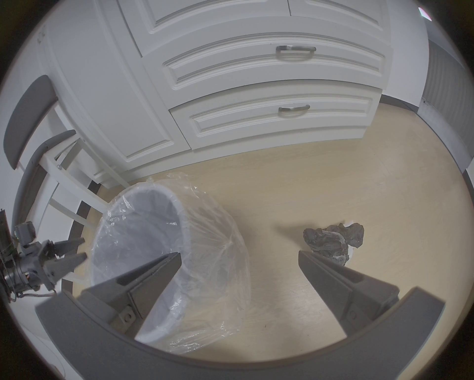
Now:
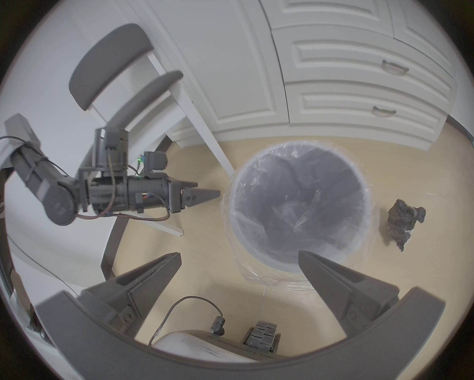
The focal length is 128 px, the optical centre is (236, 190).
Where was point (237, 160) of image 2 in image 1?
hidden
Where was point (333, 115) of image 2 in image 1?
[234, 131]
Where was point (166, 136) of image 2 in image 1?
[91, 180]
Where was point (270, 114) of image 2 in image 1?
[169, 145]
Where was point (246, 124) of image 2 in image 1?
[152, 158]
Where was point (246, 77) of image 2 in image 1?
[134, 112]
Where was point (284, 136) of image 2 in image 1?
[194, 163]
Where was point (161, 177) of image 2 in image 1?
moved
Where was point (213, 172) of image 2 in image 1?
hidden
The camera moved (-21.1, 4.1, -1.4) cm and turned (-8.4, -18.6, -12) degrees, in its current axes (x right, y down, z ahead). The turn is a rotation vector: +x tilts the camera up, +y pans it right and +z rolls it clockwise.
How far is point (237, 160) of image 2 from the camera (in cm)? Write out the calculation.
Same point in image 1: hidden, so can't triangulate
Estimated depth ≈ 62.4 cm
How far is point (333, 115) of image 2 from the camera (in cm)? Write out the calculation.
Same point in image 1: (234, 131)
Lens distortion: too large to triangulate
Estimated depth ≈ 39.2 cm
